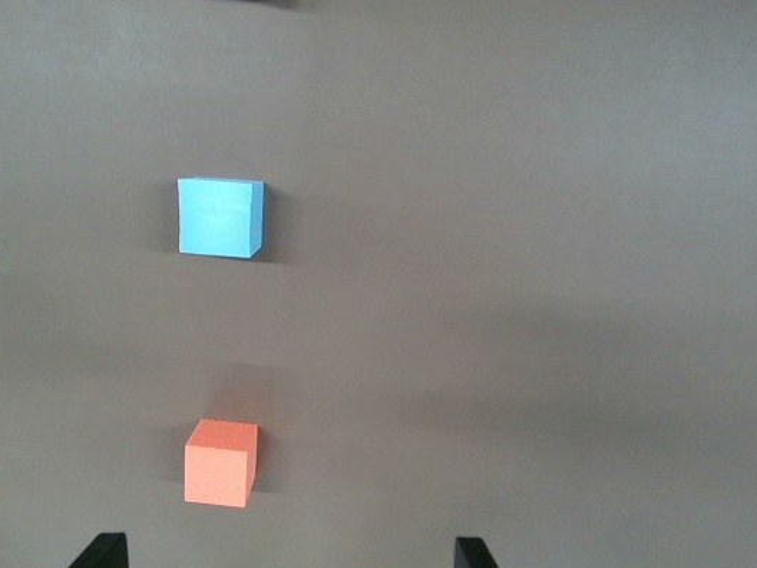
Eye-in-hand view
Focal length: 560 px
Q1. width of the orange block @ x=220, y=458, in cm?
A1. 6.7 centimetres.

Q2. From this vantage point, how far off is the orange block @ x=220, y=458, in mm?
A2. 529 millimetres.

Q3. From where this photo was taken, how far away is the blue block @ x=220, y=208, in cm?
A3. 45.1 centimetres.

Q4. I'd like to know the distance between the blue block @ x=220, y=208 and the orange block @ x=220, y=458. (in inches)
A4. 9.2 inches.

